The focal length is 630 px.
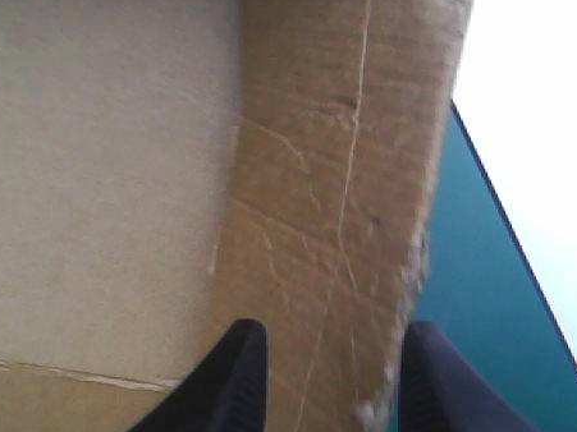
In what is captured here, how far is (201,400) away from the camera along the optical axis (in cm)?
8.9

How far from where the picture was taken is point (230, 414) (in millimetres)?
88

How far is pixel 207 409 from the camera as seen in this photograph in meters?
0.09

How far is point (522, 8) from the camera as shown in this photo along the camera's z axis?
26.6 centimetres

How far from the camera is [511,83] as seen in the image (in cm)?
26.8

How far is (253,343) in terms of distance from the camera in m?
0.11

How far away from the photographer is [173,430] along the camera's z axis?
82 mm

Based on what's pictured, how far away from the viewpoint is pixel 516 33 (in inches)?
10.51
